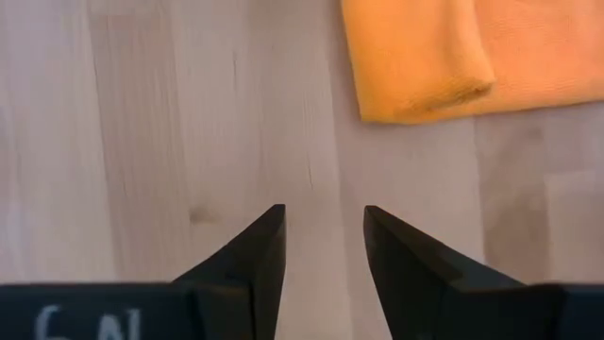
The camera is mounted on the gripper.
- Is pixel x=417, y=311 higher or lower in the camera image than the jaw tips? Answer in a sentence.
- In the camera image, pixel x=417, y=311 appears lower than the jaw tips.
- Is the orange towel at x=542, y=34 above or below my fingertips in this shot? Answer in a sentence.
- The orange towel at x=542, y=34 appears above the fingertips in the shot.
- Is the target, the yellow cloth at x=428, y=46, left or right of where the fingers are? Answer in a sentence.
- From the hand's current position, the yellow cloth at x=428, y=46 is to the right.
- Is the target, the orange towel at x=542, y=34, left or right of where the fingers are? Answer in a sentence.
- From the hand's current position, the orange towel at x=542, y=34 is to the right.
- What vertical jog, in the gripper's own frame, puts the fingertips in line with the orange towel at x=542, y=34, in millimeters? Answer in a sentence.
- In the end effector's frame, the vertical correction needed to align with the orange towel at x=542, y=34 is 68 mm up.
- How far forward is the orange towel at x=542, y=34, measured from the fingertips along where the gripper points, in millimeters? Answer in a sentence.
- The gripper's remaining advance to be level with the orange towel at x=542, y=34 is 119 mm.
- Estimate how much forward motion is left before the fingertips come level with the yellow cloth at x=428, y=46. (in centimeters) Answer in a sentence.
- Projected onto the approach axis, the distance from the fingertips to the yellow cloth at x=428, y=46 comes to 7.8 cm.
